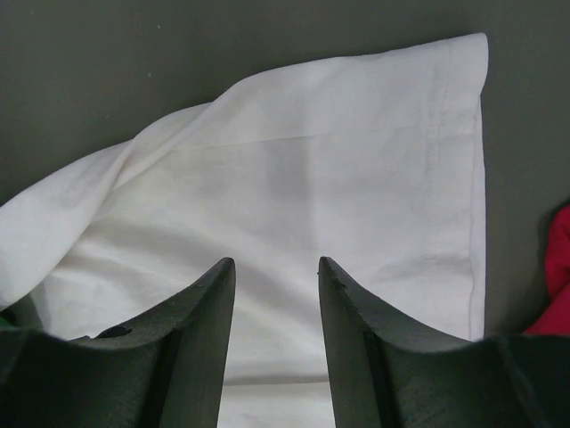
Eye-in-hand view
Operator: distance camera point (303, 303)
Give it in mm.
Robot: About 233 mm.
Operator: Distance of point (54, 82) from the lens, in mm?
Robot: About 219 mm.
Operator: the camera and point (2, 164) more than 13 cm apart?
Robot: Yes.
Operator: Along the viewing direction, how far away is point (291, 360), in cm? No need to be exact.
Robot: About 24 cm.
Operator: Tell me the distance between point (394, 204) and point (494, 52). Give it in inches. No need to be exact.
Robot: About 4 in.
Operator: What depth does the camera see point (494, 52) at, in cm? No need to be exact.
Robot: About 19 cm.
